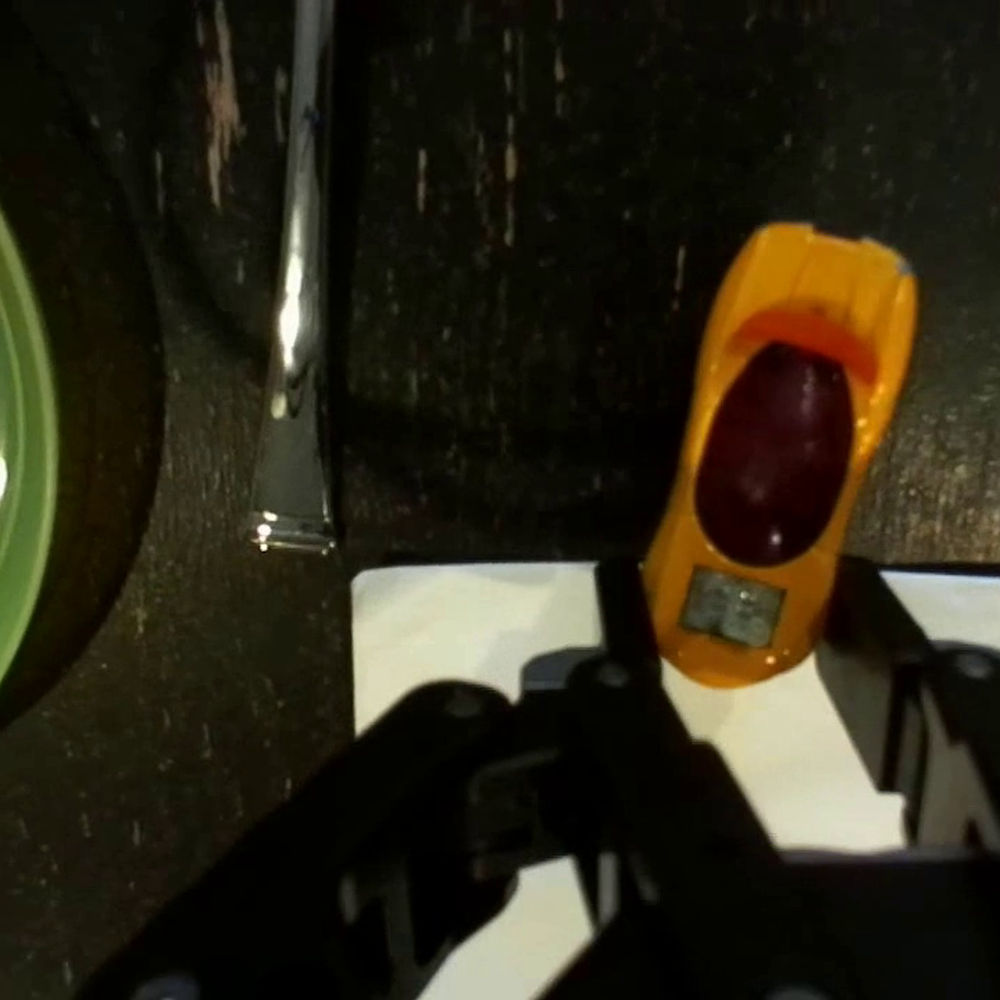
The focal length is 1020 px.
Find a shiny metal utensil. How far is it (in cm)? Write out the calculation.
Location: (289, 495)
Edge pixels: (292, 67), (293, 549)
Size in pixels = sqrt((293 - 292)**2 + (549 - 67)**2) = 482 px
Physical size ~ 8.5 cm
Distance from the camera = focal length * physical size / size in pixels = 1020 * 8.5 / 482 = 18.0 cm
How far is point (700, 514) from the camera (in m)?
0.155
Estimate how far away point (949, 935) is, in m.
0.086
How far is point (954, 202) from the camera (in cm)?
17.8
